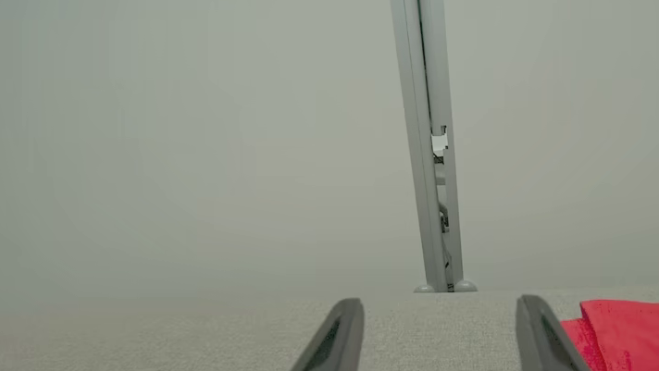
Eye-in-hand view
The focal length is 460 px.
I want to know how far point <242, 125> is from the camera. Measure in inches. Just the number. 30.7
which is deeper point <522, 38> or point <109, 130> point <109, 130>
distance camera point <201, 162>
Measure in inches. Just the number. 32.0
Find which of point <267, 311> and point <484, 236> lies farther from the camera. point <484, 236>
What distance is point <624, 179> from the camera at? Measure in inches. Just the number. 23.9
